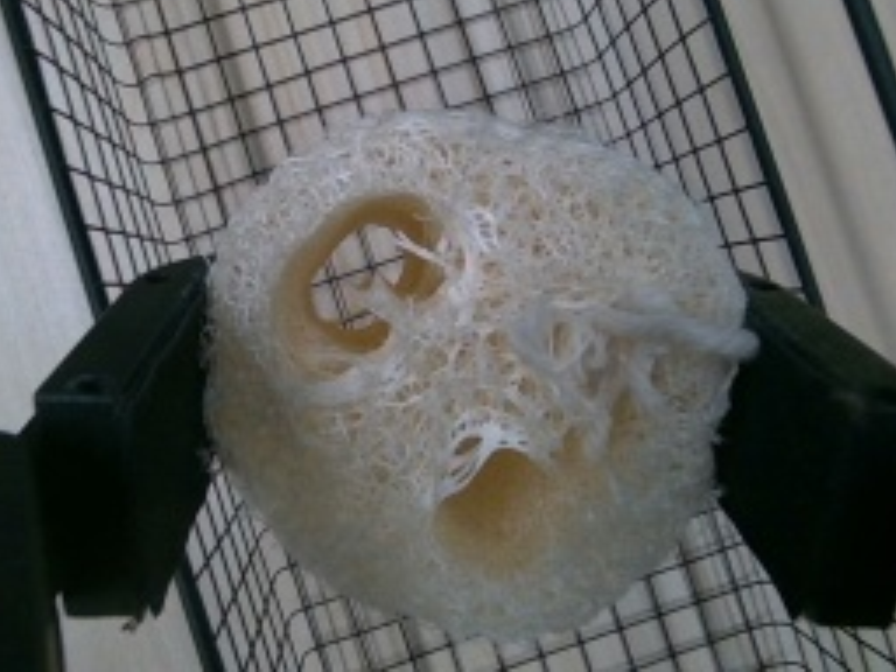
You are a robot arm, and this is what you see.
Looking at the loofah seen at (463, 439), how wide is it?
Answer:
53 mm, roughly.
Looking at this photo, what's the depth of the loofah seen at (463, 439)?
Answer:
Around 72 mm.
